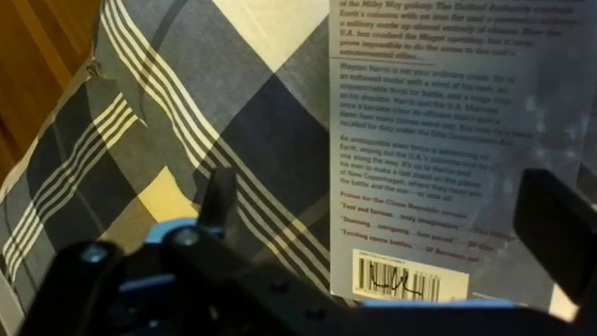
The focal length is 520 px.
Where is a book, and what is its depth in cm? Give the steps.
Location: (468, 34)
Opposite edges: (330, 127), (584, 134)
Size in the image = sqrt((584 - 330)^2 + (134 - 127)^2) = 254 px
Actual size ≈ 10.6 cm
Depth = focal length * actual size / size in the image = 520 * 10.6 / 254 = 21.7 cm
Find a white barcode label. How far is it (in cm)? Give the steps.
Location: (389, 278)
Opposite edges: (353, 271), (466, 294)
Size in the image = sqrt((466 - 353)^2 + (294 - 271)^2) = 115 px
Actual size ≈ 5.7 cm
Depth = focal length * actual size / size in the image = 520 * 5.7 / 115 = 25.8 cm
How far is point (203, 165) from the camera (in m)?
0.349
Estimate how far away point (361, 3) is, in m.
0.223
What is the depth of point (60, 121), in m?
0.625
